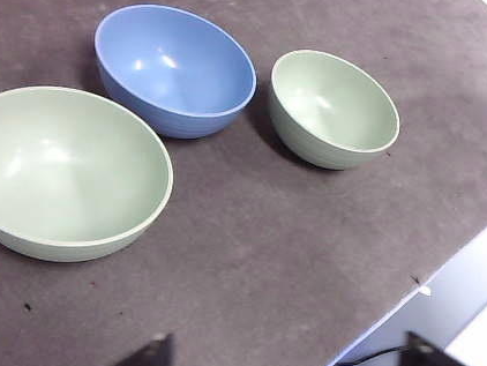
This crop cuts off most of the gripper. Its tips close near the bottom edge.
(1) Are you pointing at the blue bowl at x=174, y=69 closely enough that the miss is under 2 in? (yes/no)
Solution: no
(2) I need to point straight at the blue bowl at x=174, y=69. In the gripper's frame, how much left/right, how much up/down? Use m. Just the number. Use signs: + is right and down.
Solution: -0.109, -0.053
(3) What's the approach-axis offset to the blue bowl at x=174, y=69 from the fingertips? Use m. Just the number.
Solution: 0.420
